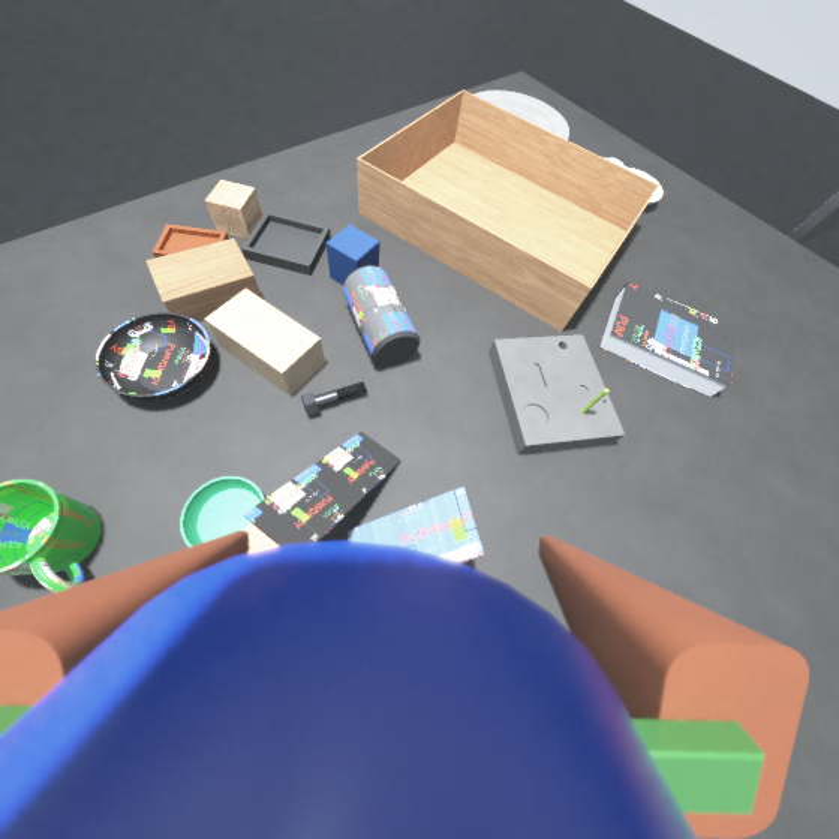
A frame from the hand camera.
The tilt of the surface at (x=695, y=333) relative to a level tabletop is 0 deg.
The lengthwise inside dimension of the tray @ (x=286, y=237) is 8.8 cm.
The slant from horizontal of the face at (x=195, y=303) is 90 deg.
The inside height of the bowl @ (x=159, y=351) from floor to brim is 3.2 cm.
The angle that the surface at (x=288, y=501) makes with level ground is 32 deg.
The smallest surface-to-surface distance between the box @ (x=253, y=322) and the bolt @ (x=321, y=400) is 1.5 cm.
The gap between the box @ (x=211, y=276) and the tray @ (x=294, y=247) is 1.4 cm.
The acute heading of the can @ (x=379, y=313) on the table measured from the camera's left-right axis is 67 deg.
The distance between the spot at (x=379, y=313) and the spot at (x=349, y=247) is 12.1 cm.
